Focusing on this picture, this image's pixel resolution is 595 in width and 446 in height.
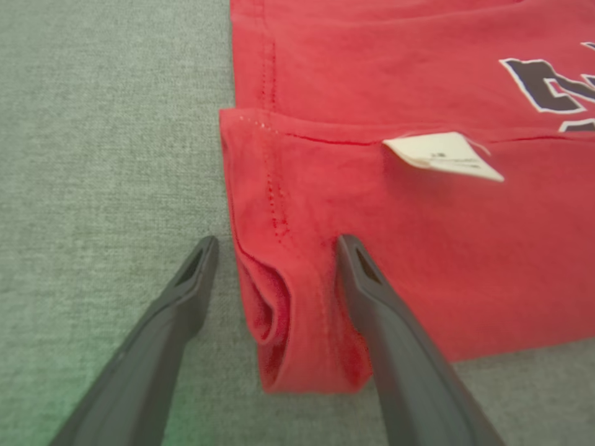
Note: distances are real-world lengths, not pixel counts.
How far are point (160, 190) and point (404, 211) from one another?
8.9 cm

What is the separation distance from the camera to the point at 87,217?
0.09 meters

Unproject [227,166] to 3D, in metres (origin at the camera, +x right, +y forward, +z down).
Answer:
(-0.026, 0.108, -0.020)

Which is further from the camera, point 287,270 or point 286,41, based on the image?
point 286,41

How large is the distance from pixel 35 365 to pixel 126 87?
0.10 metres

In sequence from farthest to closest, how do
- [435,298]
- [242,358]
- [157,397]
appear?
[435,298] > [242,358] > [157,397]

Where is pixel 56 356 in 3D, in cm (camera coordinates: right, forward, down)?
(-6.7, 7.6, 3.7)

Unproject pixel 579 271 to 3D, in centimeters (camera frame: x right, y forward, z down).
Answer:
(11.3, 12.4, 1.9)

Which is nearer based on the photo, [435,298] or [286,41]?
[435,298]

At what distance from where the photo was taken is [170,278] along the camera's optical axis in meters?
0.09

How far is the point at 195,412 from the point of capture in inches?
3.04

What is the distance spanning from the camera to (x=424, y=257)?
114 mm

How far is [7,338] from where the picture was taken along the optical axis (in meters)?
0.07

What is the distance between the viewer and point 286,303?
0.09m

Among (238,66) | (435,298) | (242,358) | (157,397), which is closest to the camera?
(157,397)

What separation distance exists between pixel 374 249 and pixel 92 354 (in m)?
0.10

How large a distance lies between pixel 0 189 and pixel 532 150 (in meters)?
0.21

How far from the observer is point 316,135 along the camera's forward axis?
124mm

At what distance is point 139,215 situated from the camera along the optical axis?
0.09m

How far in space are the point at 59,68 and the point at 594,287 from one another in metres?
0.23

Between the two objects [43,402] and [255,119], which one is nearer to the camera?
[43,402]

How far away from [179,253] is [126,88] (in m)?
0.07

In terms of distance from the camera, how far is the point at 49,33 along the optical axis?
11.7cm
